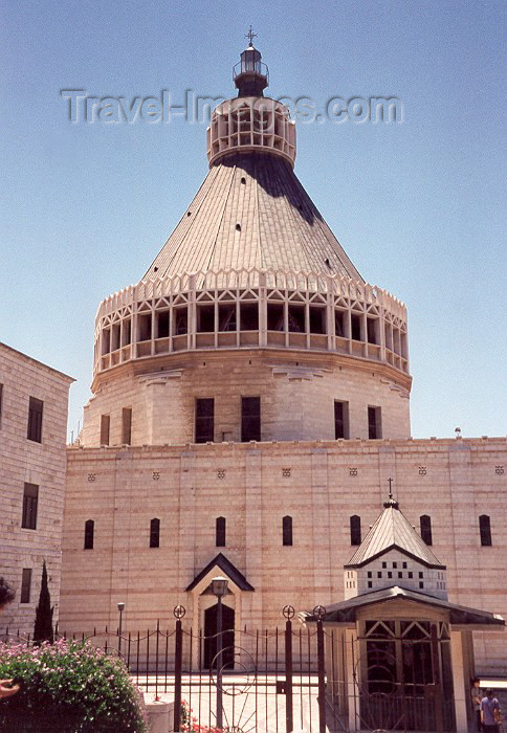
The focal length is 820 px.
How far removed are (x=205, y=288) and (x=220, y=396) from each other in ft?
19.9

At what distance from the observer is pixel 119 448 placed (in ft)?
131

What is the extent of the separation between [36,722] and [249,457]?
26612 millimetres

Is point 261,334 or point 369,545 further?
point 261,334

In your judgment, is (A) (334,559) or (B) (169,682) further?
(A) (334,559)

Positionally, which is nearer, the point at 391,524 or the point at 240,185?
the point at 391,524

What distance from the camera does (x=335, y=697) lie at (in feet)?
80.2

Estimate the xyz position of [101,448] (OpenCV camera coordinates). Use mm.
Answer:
(-7425, 4006, 39781)

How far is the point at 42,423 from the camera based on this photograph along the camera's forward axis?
33562mm

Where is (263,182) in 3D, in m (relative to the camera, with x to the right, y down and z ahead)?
(0.65, -12.03, 53.44)

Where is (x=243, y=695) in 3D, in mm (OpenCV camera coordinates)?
(-347, 11504, 28516)

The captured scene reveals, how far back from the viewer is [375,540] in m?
24.3

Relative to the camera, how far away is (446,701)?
2148 cm

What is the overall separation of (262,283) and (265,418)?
24.4ft

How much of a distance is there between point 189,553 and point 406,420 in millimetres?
16591

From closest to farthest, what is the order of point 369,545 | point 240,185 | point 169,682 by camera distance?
point 369,545 → point 169,682 → point 240,185

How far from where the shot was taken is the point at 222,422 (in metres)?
43.9

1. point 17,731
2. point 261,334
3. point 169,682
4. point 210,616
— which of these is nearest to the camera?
point 17,731

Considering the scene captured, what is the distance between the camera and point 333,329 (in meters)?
45.2

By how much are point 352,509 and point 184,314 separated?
15475 millimetres

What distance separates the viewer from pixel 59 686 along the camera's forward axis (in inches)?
499

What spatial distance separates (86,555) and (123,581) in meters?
2.23

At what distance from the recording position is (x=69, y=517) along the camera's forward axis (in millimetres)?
39156
